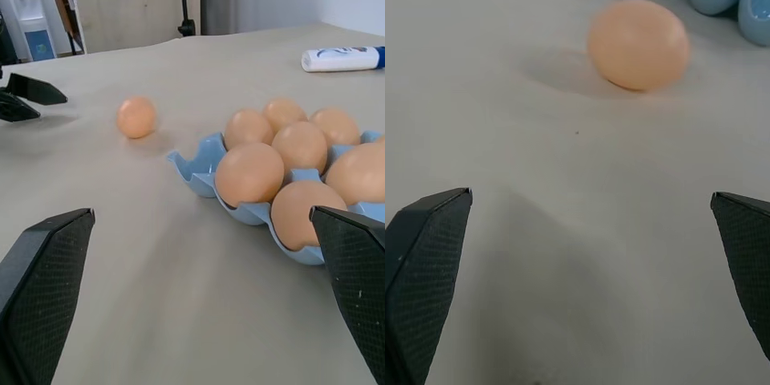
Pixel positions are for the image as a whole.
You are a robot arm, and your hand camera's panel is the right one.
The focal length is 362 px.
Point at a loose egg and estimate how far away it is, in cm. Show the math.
Pixel: (637, 42)
Edge pixels: (587, 45), (689, 45)
Span in the image = 689 - 587 = 102 px
True span ~ 5.0 cm
Depth = focal length * true span / span in the image = 362 * 5.0 / 102 = 17.7 cm
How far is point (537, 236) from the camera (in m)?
0.115
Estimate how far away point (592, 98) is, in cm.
17.7
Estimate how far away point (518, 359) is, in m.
0.094
